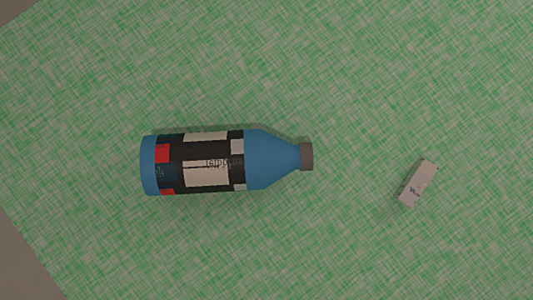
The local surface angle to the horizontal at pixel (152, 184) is 40 degrees.
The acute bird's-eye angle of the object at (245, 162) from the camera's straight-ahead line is 89 degrees.
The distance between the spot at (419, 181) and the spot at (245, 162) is 7.4in.
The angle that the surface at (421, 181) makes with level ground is 0 degrees.
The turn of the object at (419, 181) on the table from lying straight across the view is 56 degrees.
